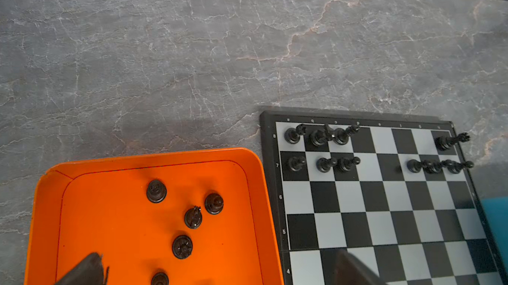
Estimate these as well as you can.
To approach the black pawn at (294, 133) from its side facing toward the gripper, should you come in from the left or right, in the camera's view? left
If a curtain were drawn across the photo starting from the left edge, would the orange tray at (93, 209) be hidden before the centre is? yes
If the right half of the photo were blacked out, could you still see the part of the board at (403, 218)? no
